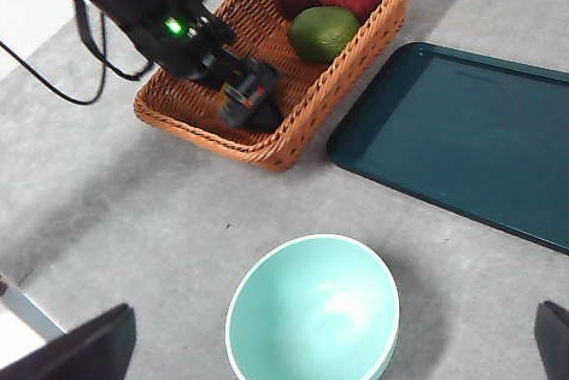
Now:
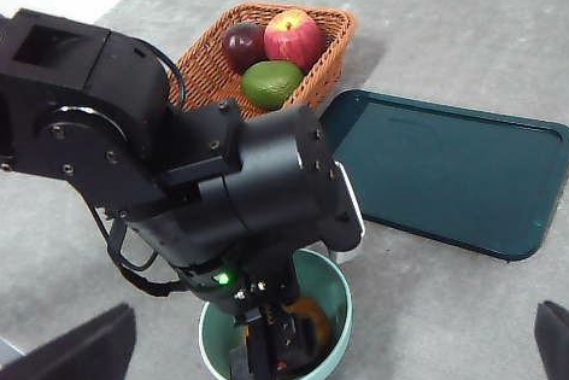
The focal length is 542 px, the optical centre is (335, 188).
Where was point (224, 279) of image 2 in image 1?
moved
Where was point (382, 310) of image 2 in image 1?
[436, 311]
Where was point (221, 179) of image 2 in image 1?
moved
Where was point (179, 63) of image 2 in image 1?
[222, 7]
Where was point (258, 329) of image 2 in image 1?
moved
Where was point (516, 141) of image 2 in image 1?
out of view
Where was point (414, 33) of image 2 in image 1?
out of view
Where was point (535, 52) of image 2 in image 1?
out of view
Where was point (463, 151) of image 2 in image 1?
[545, 123]
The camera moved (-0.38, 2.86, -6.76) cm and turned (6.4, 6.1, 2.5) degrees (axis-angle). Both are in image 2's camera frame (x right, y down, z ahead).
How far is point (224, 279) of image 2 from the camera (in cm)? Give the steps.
Same point in image 1: it moved, so can't triangulate
Depth ≈ 31.8 cm
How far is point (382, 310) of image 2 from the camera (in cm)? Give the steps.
Same point in image 1: (436, 311)
Lens distortion: small
Corrected for the turn = (436, 311) rotated by (-6.4, -6.1, -2.5) degrees = (386, 371)
Shift in y = 371 − 310 = 61 px
Pixels from centre = 371 − 188 = 183 px
Depth = (focal length × move down − pixels from centre × move ahead) / shift = (542 × 2.86 − 183 × (-6.76)) / 61 = (1550.12 − (-1237.08)) / 61 = 2787.2 / 61 = 45.7 cm
